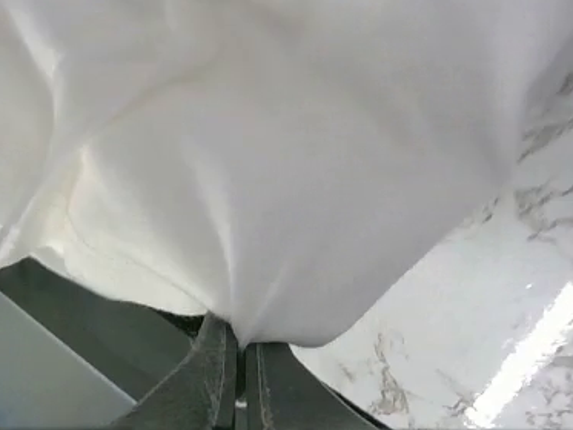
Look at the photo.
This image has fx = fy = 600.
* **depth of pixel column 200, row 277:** 0.138 m
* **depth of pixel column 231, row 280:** 0.135 m
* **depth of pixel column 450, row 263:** 0.199 m
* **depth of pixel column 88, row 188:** 0.160 m
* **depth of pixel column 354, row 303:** 0.147 m
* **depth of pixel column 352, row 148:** 0.158 m
